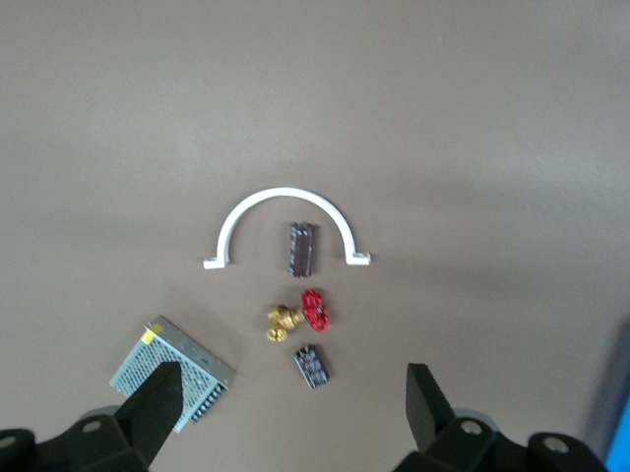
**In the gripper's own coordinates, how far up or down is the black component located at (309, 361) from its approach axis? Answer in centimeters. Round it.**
It's 12 cm down.

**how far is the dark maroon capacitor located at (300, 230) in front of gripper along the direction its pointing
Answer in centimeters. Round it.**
Roughly 29 cm.

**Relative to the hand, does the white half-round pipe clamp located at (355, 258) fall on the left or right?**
I'm going with right.

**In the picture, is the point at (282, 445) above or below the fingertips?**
The point at (282, 445) appears below the fingertips in the picture.

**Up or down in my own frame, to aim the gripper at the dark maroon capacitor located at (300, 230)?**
You'd move up.

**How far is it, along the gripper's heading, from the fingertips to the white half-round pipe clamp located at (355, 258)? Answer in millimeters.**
Close to 285 mm.

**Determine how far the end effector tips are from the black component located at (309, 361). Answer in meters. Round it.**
I'd put it at 0.32 m.

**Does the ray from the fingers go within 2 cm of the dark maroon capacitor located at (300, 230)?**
no

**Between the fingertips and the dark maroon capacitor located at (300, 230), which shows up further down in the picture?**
In the picture, the fingertips appear further down.

